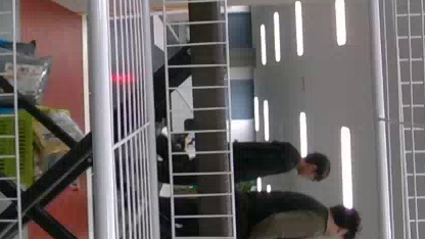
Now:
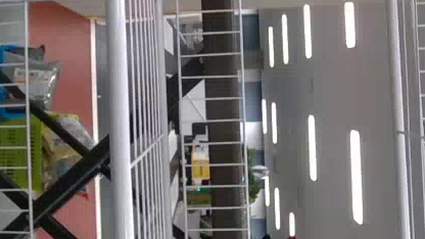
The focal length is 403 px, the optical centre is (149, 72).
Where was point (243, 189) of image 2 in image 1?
[228, 176]
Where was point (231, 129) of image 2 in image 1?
[216, 117]
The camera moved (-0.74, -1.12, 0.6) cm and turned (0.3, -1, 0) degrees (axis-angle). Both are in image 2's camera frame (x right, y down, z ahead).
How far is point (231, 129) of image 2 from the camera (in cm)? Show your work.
Same point in image 1: (216, 117)
Lens distortion: small
Without the rotation = (216, 117) rotated by (-0.3, 1, 0) degrees = (223, 119)
Disparity in y = 119 - 129 = -10 px
Pixels from centre = 119 - 72 = 47 px
Depth = (focal length * move down - pixels from centre * move ahead) / disparity = (403 * (-1.12) - 47 * 0.6) / (-10) = (-451.36 - 28.2) / (-10) = -479.56 / (-10) = 48.0 cm
